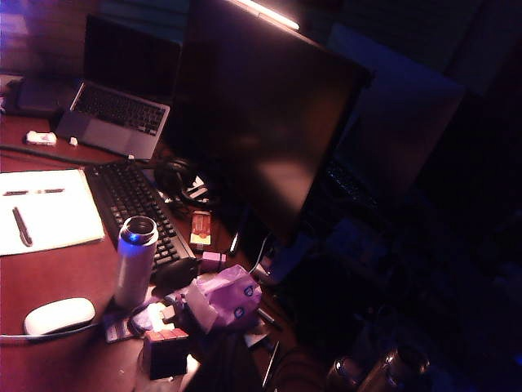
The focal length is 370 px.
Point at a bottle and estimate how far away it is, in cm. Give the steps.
Pixel: (139, 233)
Opposite edges: (119, 259), (152, 265)
Span in pixels = √((152 − 119)² + (265 − 259)²) = 34 px
Real span ≈ 6.1 cm
Distance from the camera = focal length × real span / span in pixels = 370 × 6.1 / 34 = 66.4 cm
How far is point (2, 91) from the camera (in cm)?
127.7
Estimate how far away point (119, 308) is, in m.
0.759
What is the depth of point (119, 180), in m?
1.061
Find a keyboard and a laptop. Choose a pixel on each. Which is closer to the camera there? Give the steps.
Keyboard: pixel (124, 193), depth ≈ 101.5 cm
Laptop: pixel (117, 113), depth ≈ 124.8 cm
Depths: 101.5 < 124.8
Closer to the camera: keyboard
